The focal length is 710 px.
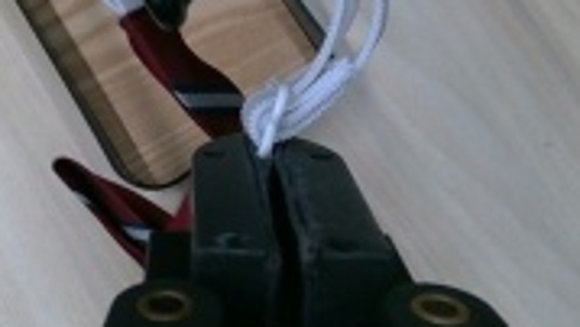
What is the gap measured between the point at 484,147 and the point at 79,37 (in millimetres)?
180

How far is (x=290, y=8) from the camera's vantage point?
30.0cm

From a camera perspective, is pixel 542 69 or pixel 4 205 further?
pixel 542 69

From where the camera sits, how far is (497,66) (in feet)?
1.039

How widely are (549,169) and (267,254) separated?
0.260 meters

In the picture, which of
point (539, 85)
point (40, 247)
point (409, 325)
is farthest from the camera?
point (539, 85)

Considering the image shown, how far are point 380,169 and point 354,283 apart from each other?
0.771 ft

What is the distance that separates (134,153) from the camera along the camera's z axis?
295 mm

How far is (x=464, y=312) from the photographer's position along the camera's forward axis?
73 mm

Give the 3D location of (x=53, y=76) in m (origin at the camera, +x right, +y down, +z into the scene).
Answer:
(-0.106, -0.039, 0.303)

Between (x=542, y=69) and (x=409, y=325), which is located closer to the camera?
(x=409, y=325)

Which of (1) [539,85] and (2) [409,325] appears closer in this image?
(2) [409,325]

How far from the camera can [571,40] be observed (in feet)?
1.050

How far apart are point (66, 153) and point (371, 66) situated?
13.9 cm

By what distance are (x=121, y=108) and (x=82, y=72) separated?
23 millimetres

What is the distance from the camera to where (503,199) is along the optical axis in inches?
12.27

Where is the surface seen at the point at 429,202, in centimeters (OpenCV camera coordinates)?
(5.7, 1.6, 31.0)

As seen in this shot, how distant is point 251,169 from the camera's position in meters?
0.101

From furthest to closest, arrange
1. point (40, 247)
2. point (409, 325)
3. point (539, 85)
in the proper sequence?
point (539, 85) → point (40, 247) → point (409, 325)

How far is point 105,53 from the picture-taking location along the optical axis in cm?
29.6

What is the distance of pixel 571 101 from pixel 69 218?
0.221 metres

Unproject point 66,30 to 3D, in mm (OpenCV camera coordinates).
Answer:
(-98, -58, 296)

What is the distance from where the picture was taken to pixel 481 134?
12.34 inches
